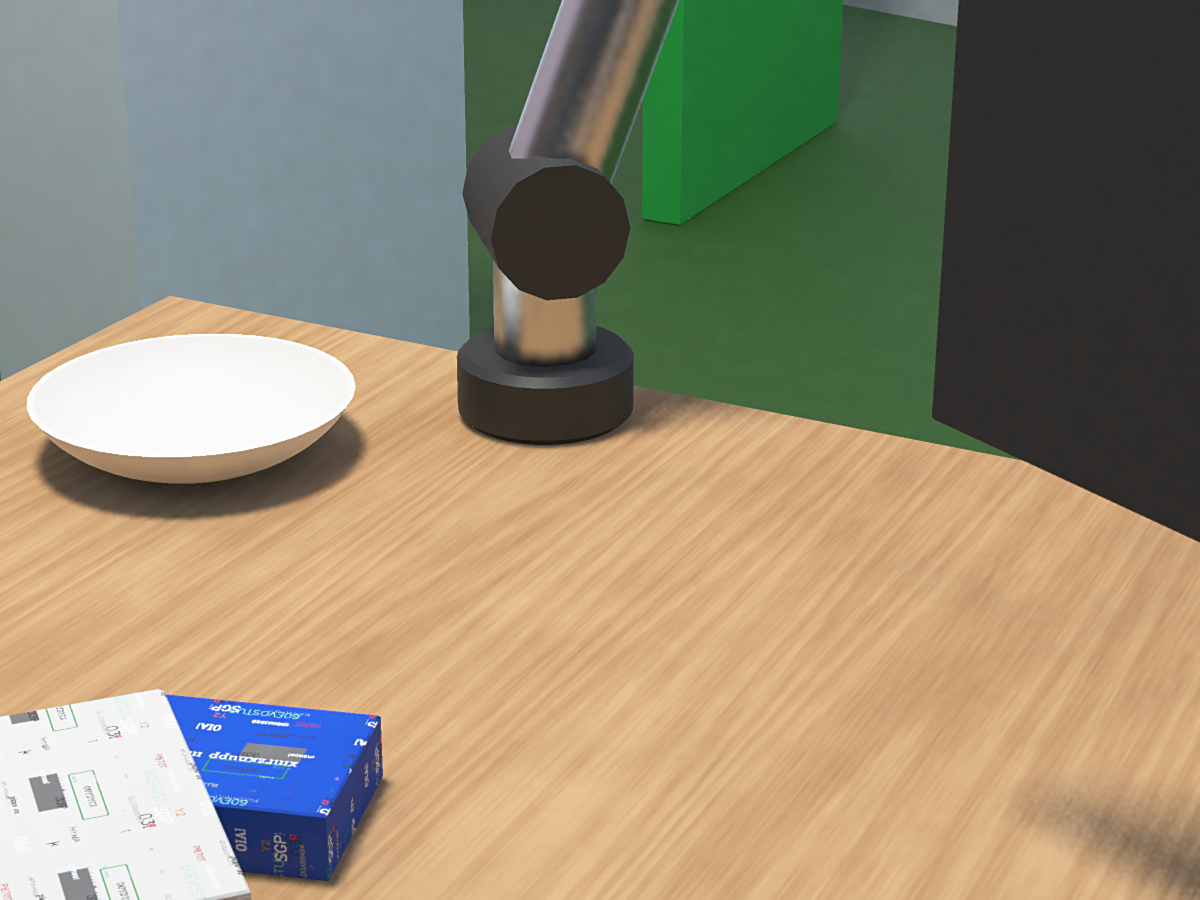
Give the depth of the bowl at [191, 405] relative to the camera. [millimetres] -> 1175
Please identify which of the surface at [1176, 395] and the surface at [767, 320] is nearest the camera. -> surface at [1176, 395]
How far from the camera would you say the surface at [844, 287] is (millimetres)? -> 3329
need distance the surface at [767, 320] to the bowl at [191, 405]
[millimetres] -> 2083
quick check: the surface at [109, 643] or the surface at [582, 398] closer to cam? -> surface at [109, 643]
